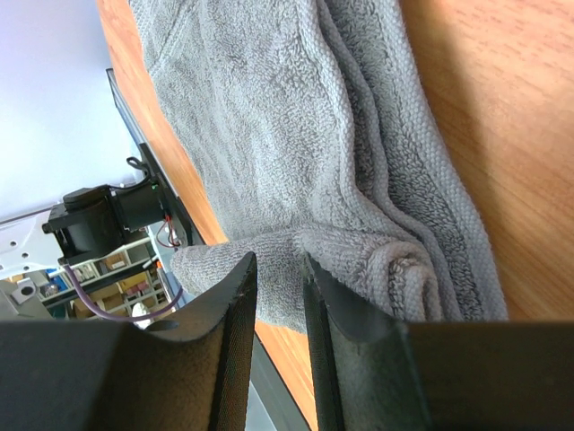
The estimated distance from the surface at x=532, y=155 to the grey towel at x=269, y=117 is 8.6cm.
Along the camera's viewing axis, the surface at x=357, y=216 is 10.6cm out.
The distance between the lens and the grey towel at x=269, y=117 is 13.4cm.
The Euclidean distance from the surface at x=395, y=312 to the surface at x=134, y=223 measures 46.1cm.
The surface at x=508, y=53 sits 7.6cm from the camera.
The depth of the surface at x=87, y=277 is 462.8cm.
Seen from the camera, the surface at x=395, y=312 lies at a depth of 9.0cm.
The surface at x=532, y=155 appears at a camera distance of 7.9cm.
